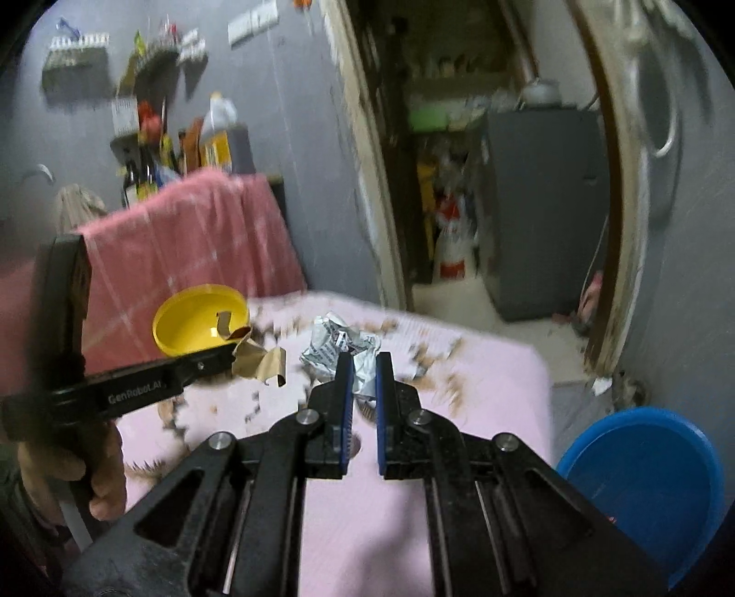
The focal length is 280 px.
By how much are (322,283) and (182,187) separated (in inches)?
18.41

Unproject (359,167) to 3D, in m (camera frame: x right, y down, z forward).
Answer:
(-0.008, -0.299, 0.633)

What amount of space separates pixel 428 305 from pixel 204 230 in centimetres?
116.2

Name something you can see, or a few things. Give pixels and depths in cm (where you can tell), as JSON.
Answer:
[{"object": "crumpled silver foil wrapper", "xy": [338, 345]}, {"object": "table", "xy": [483, 391], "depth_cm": 24.4}, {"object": "blue bin", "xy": [643, 487]}]

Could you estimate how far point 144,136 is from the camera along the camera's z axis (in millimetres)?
534

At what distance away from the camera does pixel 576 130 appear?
26.51 inches

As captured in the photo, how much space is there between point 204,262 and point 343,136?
0.43 metres

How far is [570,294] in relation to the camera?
37.19 inches

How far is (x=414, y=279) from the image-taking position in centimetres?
161.3

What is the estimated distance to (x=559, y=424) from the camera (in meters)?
0.61

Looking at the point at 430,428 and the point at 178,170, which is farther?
the point at 178,170

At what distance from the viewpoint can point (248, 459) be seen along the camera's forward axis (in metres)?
0.07

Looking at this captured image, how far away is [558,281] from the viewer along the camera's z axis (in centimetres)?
94.2

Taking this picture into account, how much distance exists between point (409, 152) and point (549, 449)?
1423 mm

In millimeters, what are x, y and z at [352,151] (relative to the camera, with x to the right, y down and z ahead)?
(-24, -336, 617)

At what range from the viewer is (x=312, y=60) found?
1.706 feet

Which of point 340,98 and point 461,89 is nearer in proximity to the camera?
point 340,98

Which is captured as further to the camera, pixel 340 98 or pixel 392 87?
pixel 392 87
